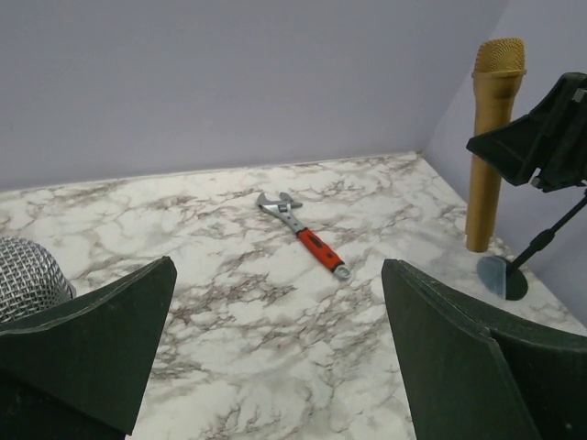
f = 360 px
The spot at pixel (516, 230) appears at a camera distance of 34 inches.
Of the spot at pixel (51, 144) and the spot at pixel (375, 231), the more distant from the viewpoint is the spot at pixel (375, 231).
In the depth comparison of the spot at pixel (415, 290) and the spot at pixel (237, 87), the closer one is the spot at pixel (415, 290).
The estimated depth of the spot at pixel (217, 135) from the camera is 29 inches.
A string stretched from the spot at pixel (51, 144) to the spot at pixel (516, 230) would measure 40 inches.
The z-distance from the camera to the spot at pixel (401, 48) is 30 inches.
